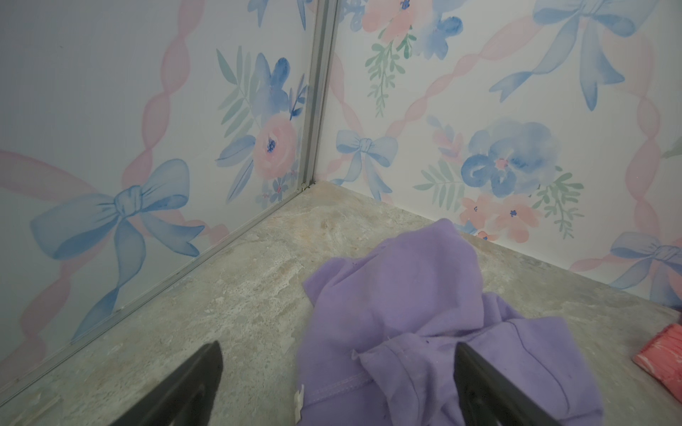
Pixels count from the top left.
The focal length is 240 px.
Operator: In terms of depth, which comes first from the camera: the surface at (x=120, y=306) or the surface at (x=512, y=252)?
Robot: The surface at (x=120, y=306)
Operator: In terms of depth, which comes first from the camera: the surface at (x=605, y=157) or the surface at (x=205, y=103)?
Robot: The surface at (x=205, y=103)
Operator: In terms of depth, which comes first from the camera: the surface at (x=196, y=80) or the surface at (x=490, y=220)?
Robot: The surface at (x=196, y=80)
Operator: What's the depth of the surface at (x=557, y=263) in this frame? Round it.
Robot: 49 cm
